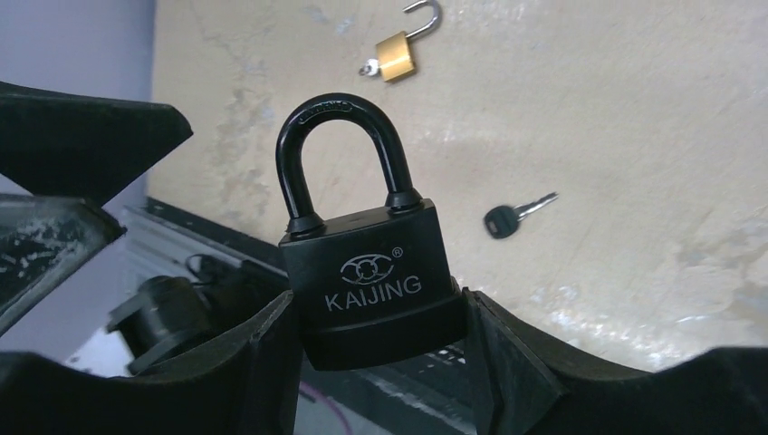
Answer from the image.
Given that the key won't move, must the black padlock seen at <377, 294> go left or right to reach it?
Right.

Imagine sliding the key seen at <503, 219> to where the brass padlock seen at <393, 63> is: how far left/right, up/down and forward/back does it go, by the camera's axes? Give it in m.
Left by 0.092 metres, then up by 0.142 metres, then forward by 0.027 metres.

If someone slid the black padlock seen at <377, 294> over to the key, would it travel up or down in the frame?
Up.

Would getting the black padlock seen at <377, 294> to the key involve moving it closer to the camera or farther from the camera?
Farther.

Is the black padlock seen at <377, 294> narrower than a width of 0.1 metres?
Yes.

